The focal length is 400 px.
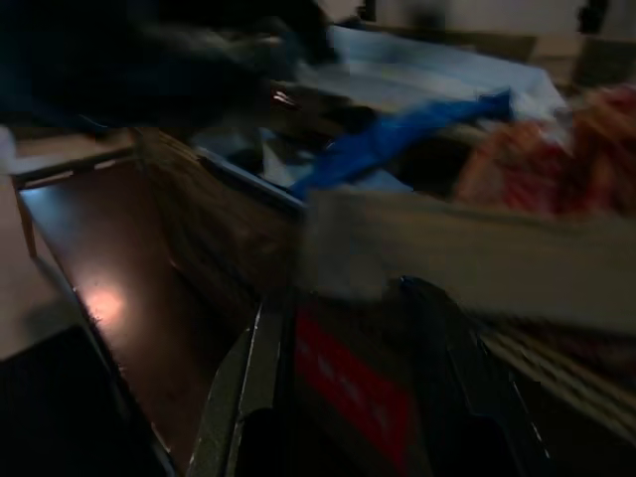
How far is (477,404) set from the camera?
67 millimetres

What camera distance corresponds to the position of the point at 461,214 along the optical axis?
112mm

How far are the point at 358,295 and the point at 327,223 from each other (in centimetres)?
2.3

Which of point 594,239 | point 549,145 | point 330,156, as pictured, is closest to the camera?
point 594,239

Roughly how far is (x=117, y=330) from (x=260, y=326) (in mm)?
310

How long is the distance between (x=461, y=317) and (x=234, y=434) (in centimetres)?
5.2

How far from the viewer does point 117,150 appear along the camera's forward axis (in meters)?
0.771

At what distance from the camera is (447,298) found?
0.309 feet

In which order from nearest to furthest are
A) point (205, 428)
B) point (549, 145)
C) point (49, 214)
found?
point (205, 428) → point (549, 145) → point (49, 214)

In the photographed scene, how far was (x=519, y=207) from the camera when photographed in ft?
0.426

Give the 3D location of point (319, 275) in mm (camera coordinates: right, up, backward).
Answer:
(0, -12, -115)

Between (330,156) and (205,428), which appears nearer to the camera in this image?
(205,428)

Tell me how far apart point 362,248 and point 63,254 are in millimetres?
441

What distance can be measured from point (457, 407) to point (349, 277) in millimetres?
50

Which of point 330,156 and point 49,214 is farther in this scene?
point 49,214

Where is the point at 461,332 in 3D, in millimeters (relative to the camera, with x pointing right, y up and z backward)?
(29, -20, -81)

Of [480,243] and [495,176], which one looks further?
[495,176]

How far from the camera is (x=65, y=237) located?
19.04 inches

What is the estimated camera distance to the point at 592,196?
0.117m

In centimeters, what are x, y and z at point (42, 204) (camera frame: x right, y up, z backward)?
(-39.6, 4.0, -57.2)

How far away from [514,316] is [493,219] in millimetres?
28

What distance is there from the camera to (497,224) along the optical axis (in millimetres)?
109

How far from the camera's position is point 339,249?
11.6 cm
